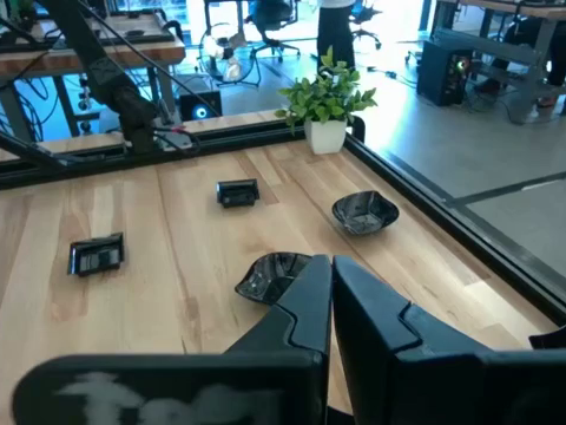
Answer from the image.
3D distance between pixel [222, 92] and pixel [147, 30]: 2.0 m
closer one (pixel [557, 200], pixel [234, 108]): pixel [557, 200]
closest to lens, pixel [0, 64] or pixel [403, 97]: pixel [0, 64]
nearer of pixel [222, 92] and pixel [147, 30]: pixel [147, 30]
depth reading for pixel [412, 124]: 3.1 m
pixel [412, 124] to pixel [557, 200] dist: 1.3 m
